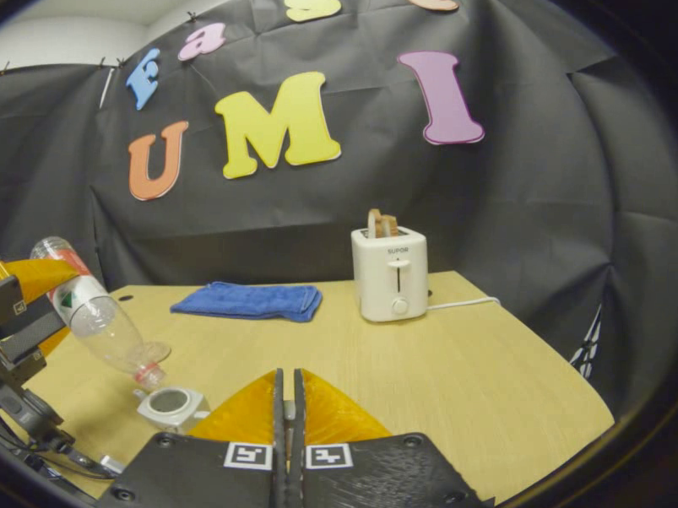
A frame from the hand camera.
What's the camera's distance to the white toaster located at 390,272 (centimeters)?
That's 48.2 centimeters.

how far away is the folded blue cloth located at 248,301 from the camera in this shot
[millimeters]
Roughly 608 millimeters.

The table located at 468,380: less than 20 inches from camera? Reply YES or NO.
YES

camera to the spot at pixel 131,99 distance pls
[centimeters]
89.7 centimeters or so.

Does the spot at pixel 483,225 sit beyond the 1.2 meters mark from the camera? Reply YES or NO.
NO

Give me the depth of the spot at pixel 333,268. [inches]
The spot at pixel 333,268 sits about 31.5 inches away.

